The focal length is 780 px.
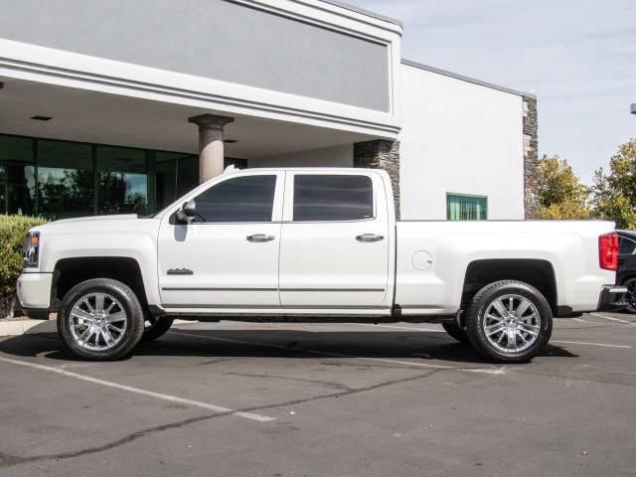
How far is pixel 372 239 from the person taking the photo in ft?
27.9

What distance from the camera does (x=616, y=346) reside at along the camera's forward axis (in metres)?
10.2

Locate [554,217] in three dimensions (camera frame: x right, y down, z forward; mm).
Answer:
(12587, -1139, 41750)

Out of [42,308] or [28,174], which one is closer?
[42,308]

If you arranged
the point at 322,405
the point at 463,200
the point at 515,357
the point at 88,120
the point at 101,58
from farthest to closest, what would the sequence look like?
the point at 463,200, the point at 88,120, the point at 101,58, the point at 515,357, the point at 322,405

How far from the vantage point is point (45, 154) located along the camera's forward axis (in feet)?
65.9

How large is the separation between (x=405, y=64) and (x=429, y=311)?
45.5 feet

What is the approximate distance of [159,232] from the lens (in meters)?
8.67

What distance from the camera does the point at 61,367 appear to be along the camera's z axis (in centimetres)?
826

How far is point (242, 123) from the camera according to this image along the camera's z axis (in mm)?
18359

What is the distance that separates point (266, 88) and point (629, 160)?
173 ft

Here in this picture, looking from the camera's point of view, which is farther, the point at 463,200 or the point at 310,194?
the point at 463,200

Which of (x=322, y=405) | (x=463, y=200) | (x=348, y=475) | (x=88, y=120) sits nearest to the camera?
(x=348, y=475)

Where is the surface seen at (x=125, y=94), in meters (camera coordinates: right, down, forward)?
(-3.70, -2.77, 15.08)

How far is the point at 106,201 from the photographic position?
21297 millimetres

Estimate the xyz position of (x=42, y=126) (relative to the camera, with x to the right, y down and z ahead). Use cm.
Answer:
(-654, -265, 1856)

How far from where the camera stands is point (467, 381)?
754 centimetres

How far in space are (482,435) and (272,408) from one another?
169 cm

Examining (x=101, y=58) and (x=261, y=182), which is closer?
(x=261, y=182)

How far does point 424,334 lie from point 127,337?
492 centimetres

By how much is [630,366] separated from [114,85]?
1063cm

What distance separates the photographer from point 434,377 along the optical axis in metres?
7.75

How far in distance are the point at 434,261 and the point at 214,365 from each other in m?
2.64
